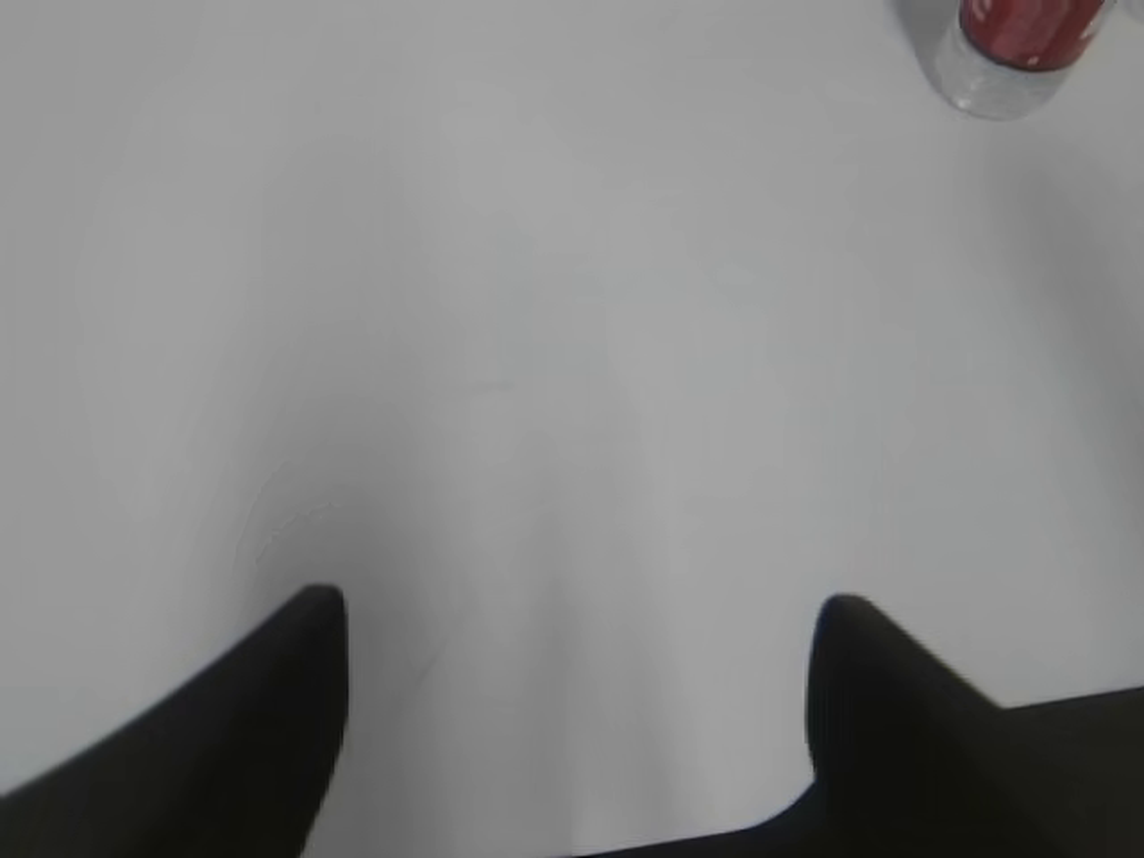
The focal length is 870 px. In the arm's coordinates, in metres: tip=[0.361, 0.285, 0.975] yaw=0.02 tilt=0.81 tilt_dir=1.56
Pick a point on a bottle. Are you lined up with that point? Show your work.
Bottle: pixel (1039, 34)
Going straight down, the gripper lands at: (564, 761)
Gap right in the picture ≈ 0.191 m
Gap up in the picture ≈ 0.276 m
Picture right, in the arm's axes = (cos(yaw), sin(yaw)) = (cos(0.02), sin(0.02)) = (1.000, 0.020)
Picture up, in the arm's axes = (-sin(yaw), cos(yaw)) = (-0.020, 1.000)
Move = gap right × picture right + gap up × picture up = 0.191 × (1.000, 0.020) + 0.276 × (-0.020, 1.000) = (0.185, 0.280) m
New position = tip + move = (0.361, 0.285) + (0.185, 0.280) = (0.546, 0.565) m
Distance to move = √(0.185² + 0.280²) = 0.336 m
Lined up (within 0.02 m)? 0.336 ≥ 0.02, so no
